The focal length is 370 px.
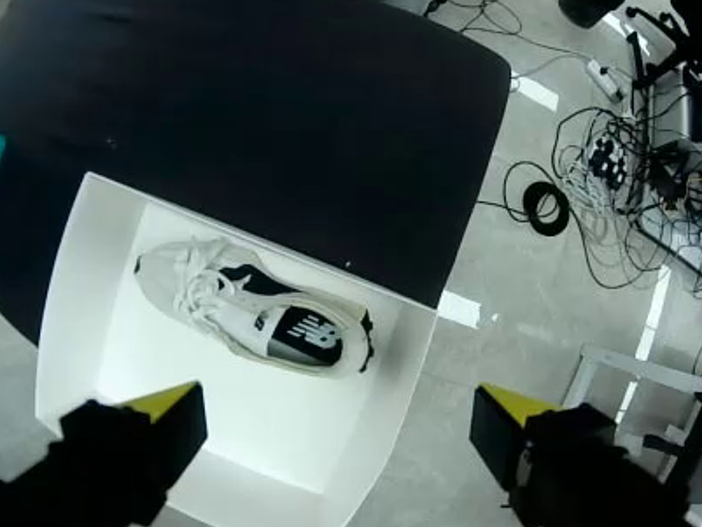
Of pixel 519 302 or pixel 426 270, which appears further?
pixel 519 302

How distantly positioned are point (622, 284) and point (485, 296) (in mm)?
652

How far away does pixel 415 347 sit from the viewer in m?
0.33

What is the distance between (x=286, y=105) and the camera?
44.9 centimetres

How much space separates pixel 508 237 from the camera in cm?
121.9

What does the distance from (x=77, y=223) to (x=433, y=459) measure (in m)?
1.31

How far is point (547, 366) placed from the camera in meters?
1.21

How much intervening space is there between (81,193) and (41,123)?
35.0 centimetres

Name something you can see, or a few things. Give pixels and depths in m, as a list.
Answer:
- white box (100,289): 0.395 m

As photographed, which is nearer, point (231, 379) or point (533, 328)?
point (231, 379)

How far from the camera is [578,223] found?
1.22 m

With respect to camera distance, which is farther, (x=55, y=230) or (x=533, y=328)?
(x=533, y=328)

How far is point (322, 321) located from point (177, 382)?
22.1cm

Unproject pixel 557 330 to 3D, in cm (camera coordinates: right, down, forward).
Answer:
(77.5, 24.7, 121.5)

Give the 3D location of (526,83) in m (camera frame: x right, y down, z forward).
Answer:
(0.701, -0.710, 1.221)

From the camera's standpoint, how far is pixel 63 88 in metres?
0.45

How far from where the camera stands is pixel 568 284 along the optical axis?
1.22 meters

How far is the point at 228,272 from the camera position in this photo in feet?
1.26
